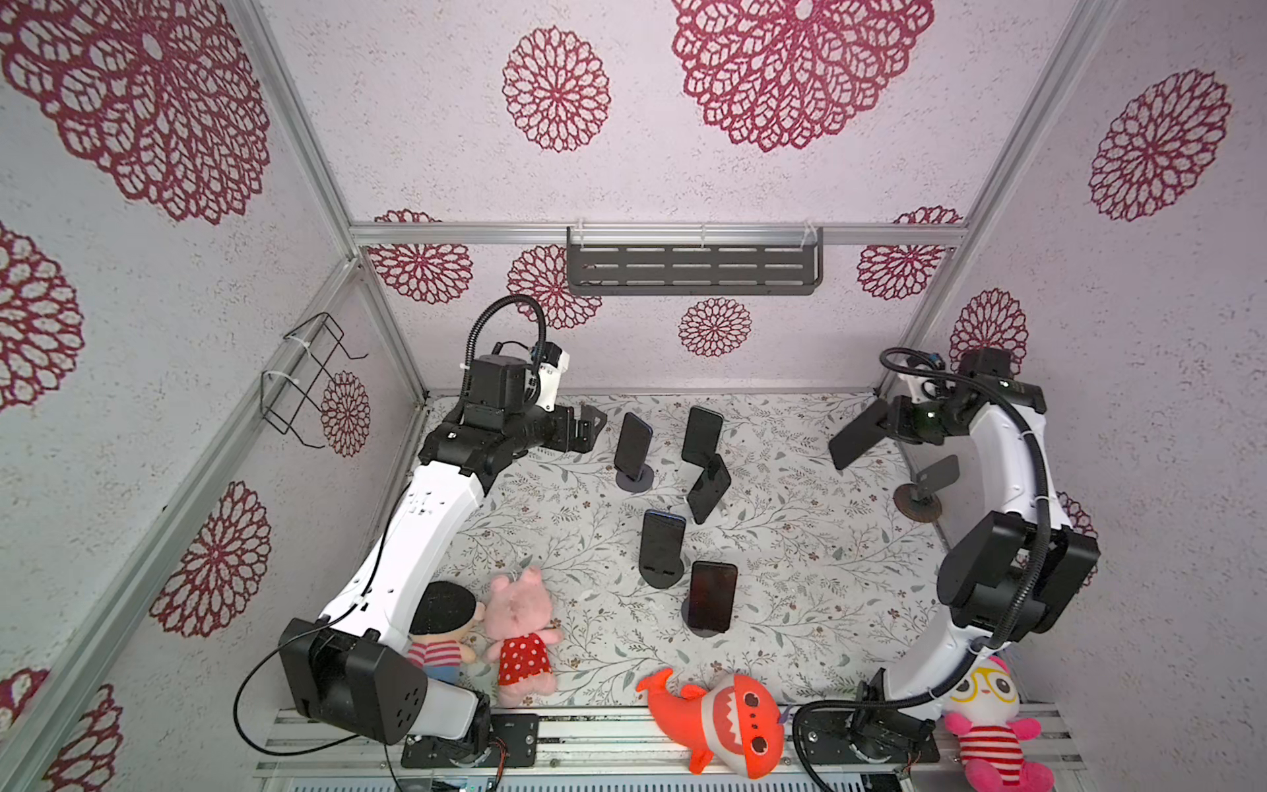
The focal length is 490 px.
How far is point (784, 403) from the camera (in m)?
1.226
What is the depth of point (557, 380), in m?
0.683
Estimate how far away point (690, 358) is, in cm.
122.6
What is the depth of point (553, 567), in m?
0.943
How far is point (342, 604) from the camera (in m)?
0.427
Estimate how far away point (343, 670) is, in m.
0.448
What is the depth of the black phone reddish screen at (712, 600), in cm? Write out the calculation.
Actual size ~ 7.9 cm
Edge pixels: (688, 594), (735, 605)
Size in the image = sqrt((735 - 688)**2 + (605 - 594)**2) = 48 px
Depth = focal length * actual size / size in the image = 490 * 7.9 / 48 = 80.6 cm
